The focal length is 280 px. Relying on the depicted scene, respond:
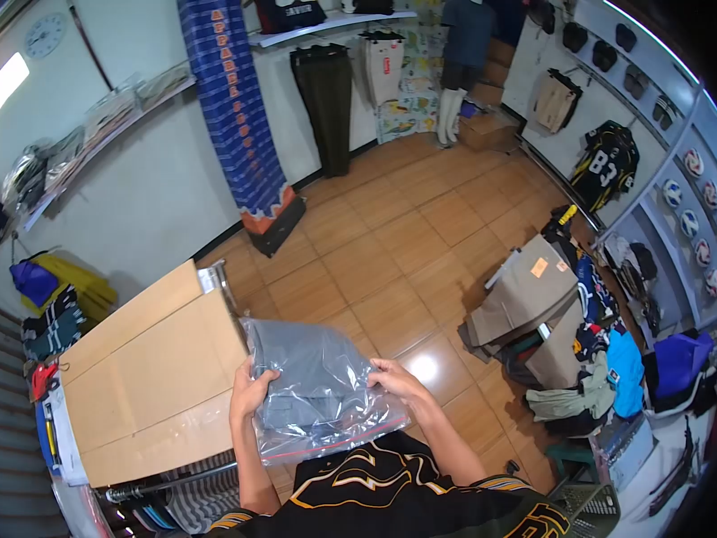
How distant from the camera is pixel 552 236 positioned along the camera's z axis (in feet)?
4.18

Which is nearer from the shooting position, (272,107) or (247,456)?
(247,456)

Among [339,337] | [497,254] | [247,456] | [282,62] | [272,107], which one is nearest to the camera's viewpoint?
[247,456]

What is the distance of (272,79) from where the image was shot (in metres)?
1.38

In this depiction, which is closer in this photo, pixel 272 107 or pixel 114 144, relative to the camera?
pixel 114 144

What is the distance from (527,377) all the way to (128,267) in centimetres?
278.6

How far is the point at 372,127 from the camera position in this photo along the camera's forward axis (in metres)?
2.08

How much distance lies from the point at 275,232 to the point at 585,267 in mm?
1887

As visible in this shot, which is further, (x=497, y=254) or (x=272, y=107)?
(x=497, y=254)

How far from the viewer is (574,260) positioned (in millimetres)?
1143

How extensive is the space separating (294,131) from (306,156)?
0.728 ft

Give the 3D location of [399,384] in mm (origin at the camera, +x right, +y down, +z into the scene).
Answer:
(81, 214, 476)

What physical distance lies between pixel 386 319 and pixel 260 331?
1102mm

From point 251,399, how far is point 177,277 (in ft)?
1.44

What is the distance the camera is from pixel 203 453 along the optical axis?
45.6 cm

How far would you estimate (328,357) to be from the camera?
0.58 m

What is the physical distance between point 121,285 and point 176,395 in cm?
178.5

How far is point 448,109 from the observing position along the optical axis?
1.99 metres

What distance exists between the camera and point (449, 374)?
4.875 ft

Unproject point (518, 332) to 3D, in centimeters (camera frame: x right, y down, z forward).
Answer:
(80.2, 30.3, 117.5)

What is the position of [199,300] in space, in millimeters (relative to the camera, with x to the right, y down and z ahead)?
(-403, 81, 616)

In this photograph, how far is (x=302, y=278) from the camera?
1726mm

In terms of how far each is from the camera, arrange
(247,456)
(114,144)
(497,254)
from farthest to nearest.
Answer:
1. (497,254)
2. (114,144)
3. (247,456)
